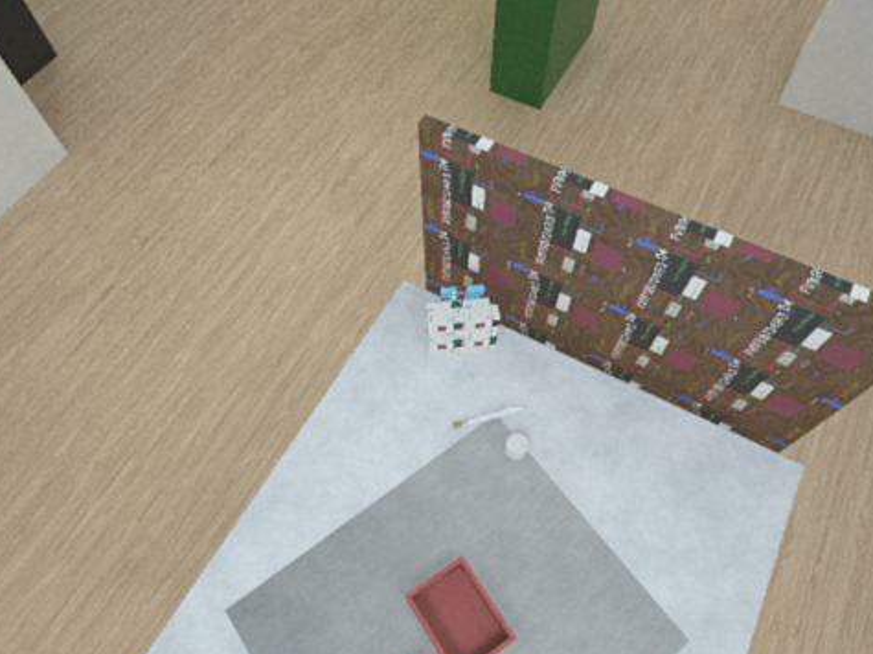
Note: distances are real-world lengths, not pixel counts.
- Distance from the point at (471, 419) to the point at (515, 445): 8 cm
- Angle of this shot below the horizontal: 60°
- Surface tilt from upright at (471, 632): 90°
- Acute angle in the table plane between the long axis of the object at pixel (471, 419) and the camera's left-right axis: 16°
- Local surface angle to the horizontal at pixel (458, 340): 90°
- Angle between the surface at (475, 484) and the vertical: 90°
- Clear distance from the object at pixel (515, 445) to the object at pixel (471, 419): 4 cm
